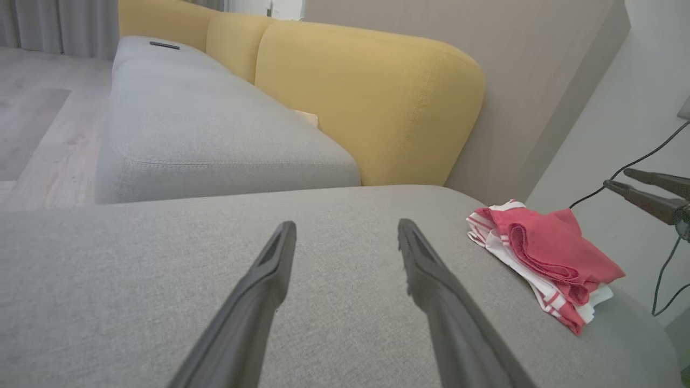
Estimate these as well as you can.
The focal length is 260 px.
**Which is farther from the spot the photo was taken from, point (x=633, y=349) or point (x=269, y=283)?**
point (x=633, y=349)

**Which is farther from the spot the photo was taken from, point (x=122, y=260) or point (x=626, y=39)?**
point (x=626, y=39)

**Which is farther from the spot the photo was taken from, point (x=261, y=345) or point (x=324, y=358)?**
point (x=324, y=358)

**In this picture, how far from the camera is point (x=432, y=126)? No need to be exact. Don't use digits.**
sixty-nine centimetres

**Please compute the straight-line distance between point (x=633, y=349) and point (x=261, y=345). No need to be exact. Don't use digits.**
forty-five centimetres

